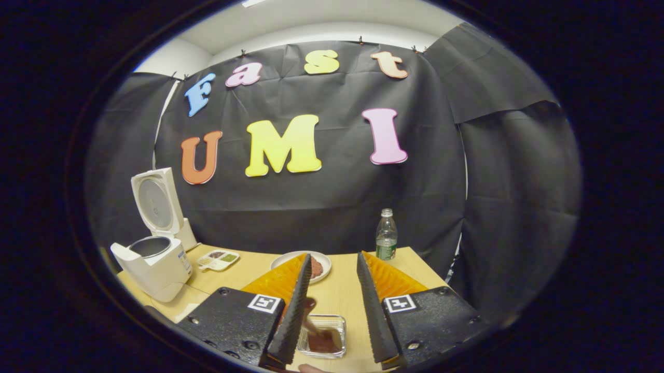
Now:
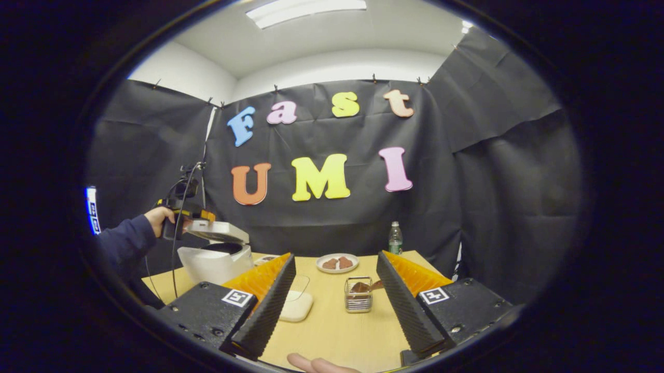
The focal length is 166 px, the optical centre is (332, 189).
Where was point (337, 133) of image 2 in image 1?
[309, 91]
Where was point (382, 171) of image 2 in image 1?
[366, 138]
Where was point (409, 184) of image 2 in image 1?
[402, 156]
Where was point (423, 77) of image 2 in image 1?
[419, 47]
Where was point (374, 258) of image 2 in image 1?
[353, 257]
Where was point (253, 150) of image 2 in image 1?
[206, 117]
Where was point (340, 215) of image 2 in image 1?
[308, 196]
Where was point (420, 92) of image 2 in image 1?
[415, 58]
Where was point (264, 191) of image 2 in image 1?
[214, 166]
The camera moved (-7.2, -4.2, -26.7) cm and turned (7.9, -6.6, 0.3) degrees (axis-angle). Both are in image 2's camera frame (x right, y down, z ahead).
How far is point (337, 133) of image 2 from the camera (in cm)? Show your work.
Match in image 1: (309, 91)
Lens distortion: too large to triangulate
Depth by eye ~ 106.0 cm
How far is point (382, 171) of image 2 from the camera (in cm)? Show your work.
Match in image 1: (366, 138)
Lens distortion: too large to triangulate
Depth by eye ~ 97.9 cm
